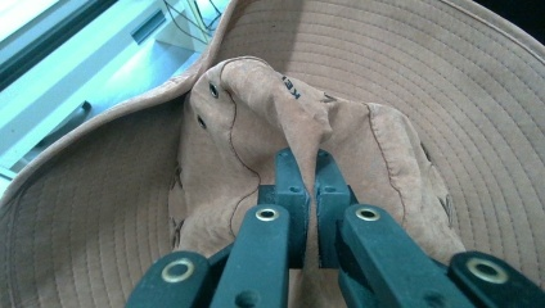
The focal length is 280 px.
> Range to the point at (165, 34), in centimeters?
178.1 centimeters
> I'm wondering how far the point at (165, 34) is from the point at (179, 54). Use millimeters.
154 millimeters
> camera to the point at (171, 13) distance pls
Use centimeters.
139.5 centimeters
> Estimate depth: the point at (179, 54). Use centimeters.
180.1 centimeters
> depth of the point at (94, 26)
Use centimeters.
116.1 centimeters
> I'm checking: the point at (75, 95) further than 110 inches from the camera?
no
